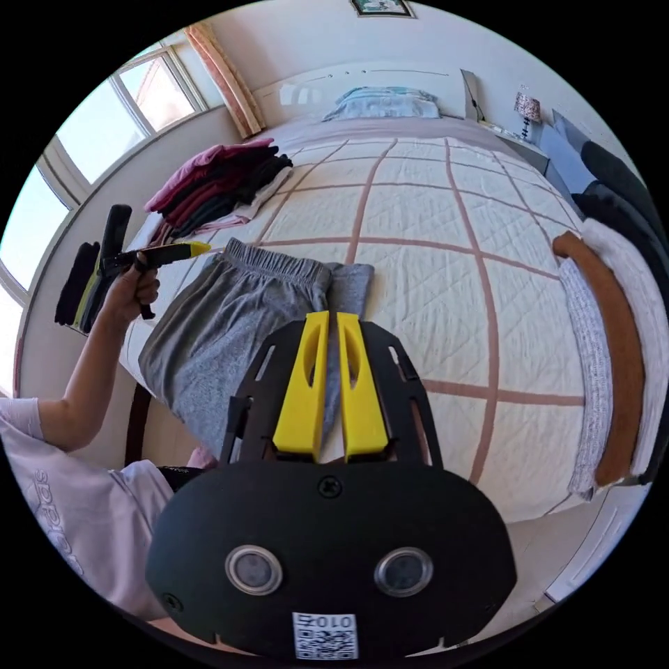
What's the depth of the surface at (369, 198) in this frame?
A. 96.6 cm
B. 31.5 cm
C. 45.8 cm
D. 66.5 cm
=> B
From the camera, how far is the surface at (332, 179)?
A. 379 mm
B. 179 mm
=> A
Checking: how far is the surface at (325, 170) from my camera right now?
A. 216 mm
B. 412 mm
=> B
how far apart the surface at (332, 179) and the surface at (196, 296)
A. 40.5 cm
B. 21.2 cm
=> A
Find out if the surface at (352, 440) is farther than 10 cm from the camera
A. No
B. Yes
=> A
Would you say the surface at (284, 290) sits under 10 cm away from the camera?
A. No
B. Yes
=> A
